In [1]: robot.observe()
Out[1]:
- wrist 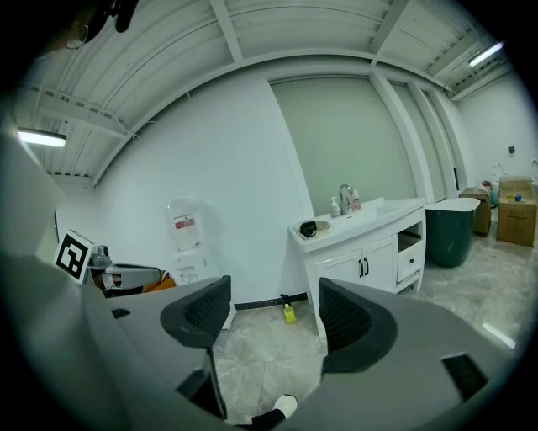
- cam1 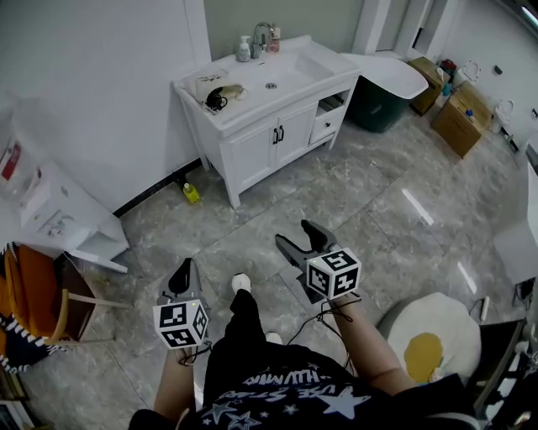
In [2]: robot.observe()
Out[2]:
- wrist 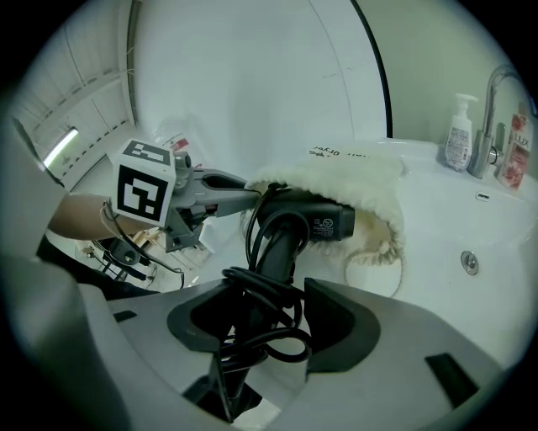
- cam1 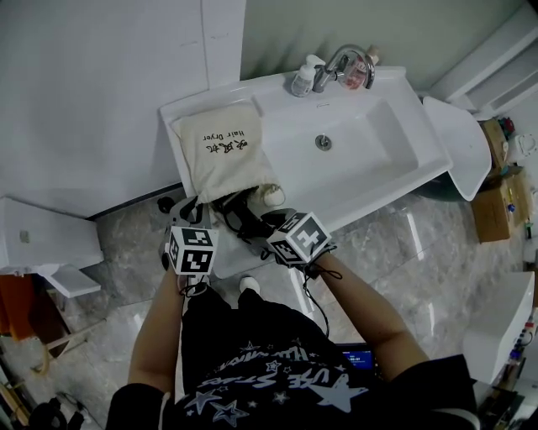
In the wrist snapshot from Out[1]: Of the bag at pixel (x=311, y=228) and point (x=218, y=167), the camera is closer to the bag at pixel (x=311, y=228).
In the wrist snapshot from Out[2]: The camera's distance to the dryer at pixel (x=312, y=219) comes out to 12.4cm.
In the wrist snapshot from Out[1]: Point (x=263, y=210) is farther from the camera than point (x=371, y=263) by 52.6cm.
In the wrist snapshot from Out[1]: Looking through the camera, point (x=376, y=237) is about 60.3cm away.
